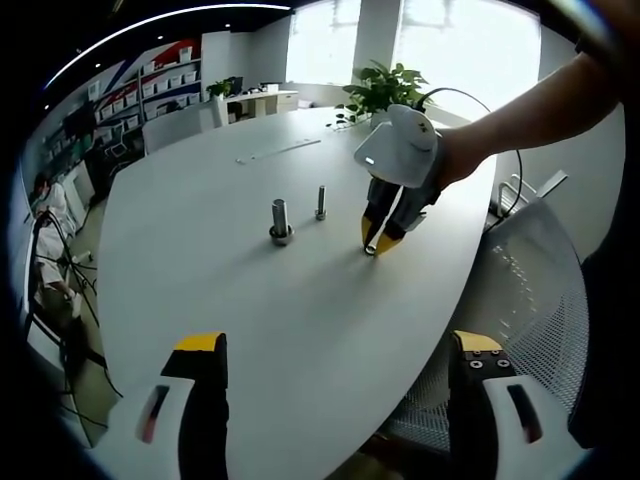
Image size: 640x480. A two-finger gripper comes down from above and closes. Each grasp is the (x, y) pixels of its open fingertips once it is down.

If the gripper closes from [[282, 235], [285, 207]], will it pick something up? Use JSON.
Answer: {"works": true}

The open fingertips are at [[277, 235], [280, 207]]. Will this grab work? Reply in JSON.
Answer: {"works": true}

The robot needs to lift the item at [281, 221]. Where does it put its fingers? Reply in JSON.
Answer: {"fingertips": [[260, 220], [300, 222]]}

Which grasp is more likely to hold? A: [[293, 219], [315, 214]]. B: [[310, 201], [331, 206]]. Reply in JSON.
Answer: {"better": "B", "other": "misses"}

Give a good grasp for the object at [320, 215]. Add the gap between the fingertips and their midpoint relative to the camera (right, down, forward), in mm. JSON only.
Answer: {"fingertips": [[311, 205], [331, 201]], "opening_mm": 35, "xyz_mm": [-16, -67, 342]}

